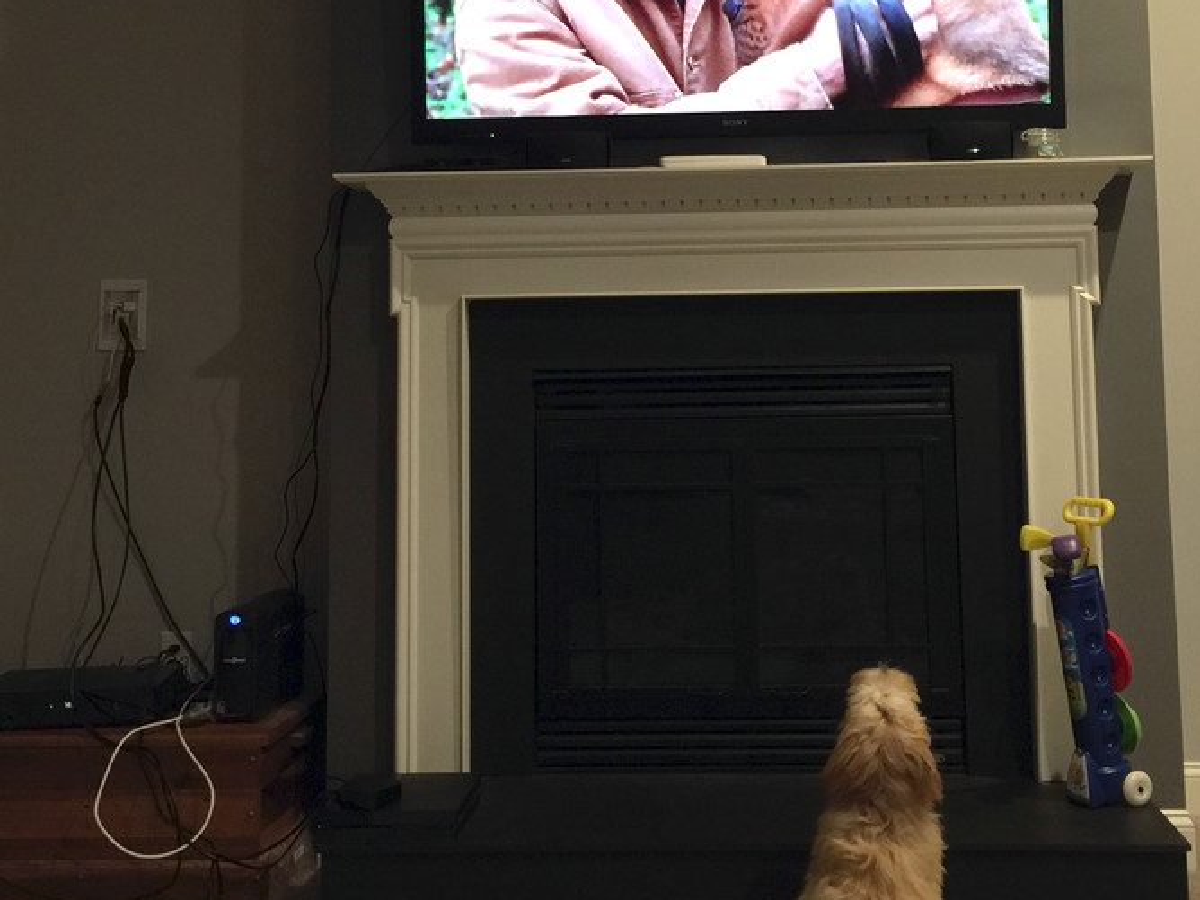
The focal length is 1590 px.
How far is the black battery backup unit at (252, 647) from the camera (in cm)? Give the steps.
Endpoints: (260, 595), (260, 718)
True span ≈ 22.1 cm
Span in pixels = 718 - 595 = 123 px
Distance from the camera = focal length × true span / span in pixels = 1590 × 22.1 / 123 = 285.7 cm
